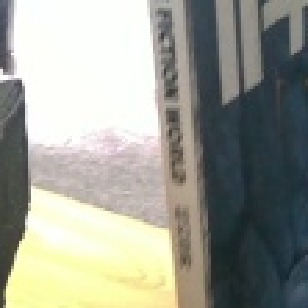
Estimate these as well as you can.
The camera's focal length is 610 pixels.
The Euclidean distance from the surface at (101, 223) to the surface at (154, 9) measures 32.2 cm.
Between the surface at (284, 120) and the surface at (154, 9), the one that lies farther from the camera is the surface at (284, 120).
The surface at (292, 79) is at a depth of 12.6 cm.
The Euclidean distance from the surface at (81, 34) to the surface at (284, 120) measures 175.1 cm.
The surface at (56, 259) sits 37.1 cm from the camera.
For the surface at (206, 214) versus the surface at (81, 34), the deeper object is the surface at (81, 34).
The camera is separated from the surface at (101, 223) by 40.3 cm.
